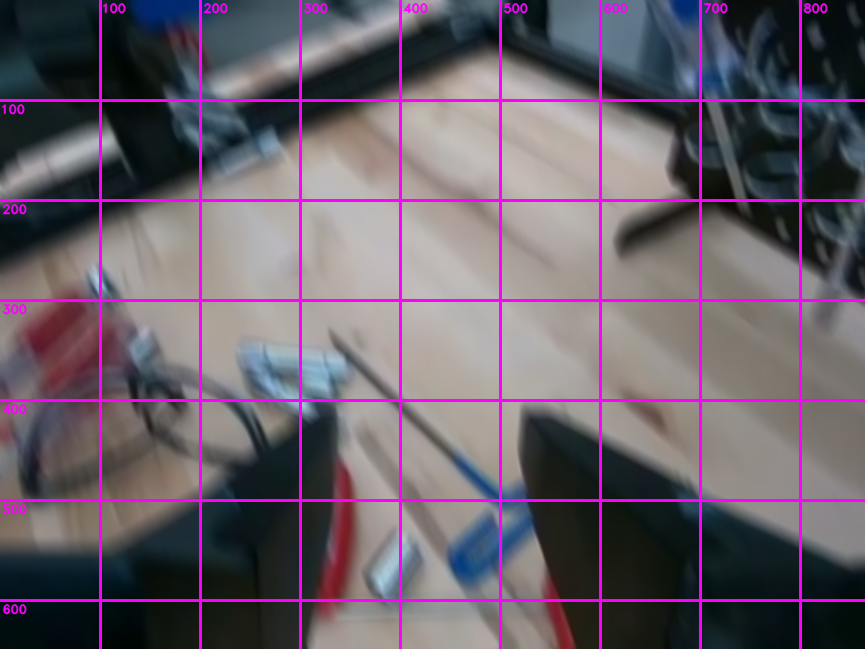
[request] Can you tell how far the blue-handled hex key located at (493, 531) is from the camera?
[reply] 281 mm
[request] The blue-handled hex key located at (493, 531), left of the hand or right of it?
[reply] Right
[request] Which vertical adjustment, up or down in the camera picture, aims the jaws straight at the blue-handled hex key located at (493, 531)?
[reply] Down
